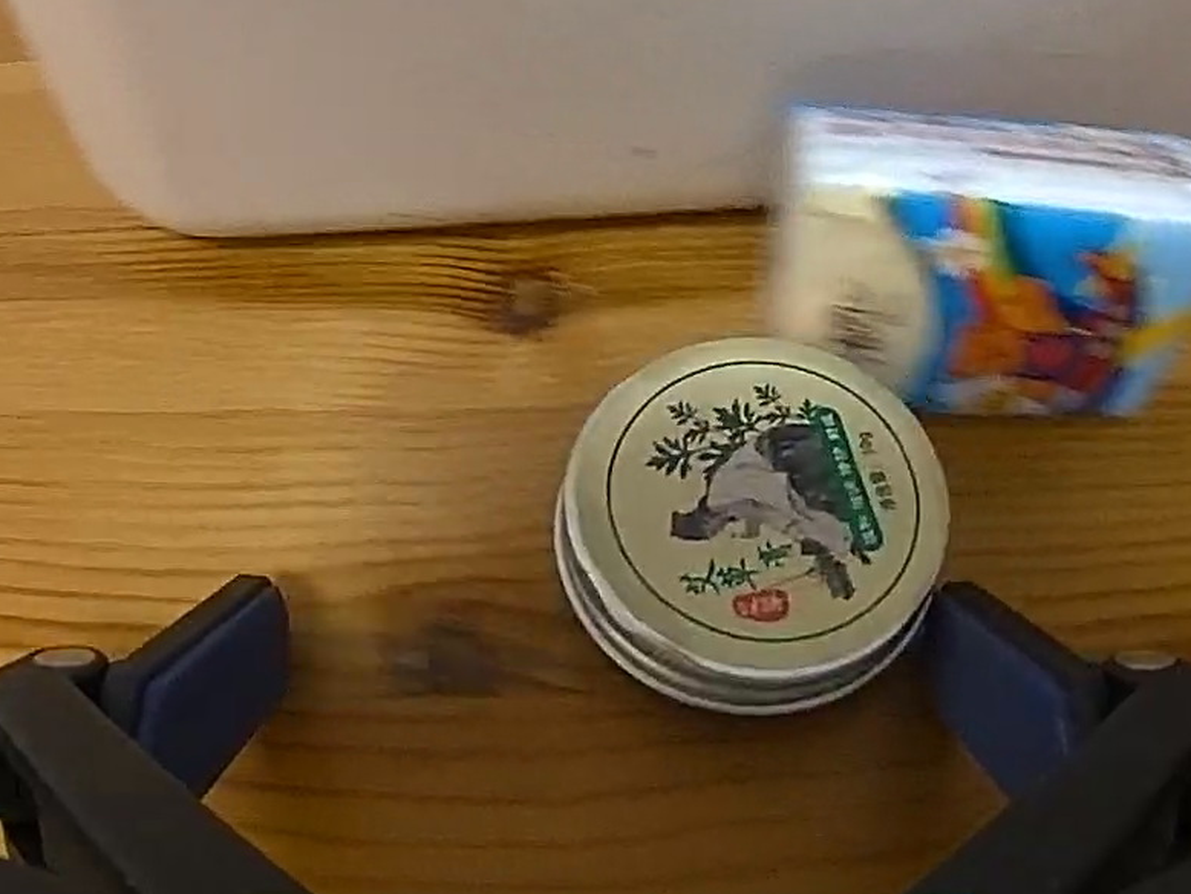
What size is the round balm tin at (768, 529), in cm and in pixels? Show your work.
Actual size ≈ 4.8 cm
Endpoints: (563, 481), (938, 570)
Size in the image = √((938 - 563)² + (570 - 481)²) = 385 px
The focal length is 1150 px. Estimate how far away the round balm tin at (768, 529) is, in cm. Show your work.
Depth = focal length × actual size / size in the image = 1150 × 4.8 / 385 = 14.3 cm
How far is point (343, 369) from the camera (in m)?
0.186
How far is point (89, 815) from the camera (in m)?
0.071
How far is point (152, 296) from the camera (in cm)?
19.5
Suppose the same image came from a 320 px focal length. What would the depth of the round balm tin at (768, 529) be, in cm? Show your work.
Depth = focal length × actual size / size in the image = 320 × 4.8 / 385 = 4.0 cm
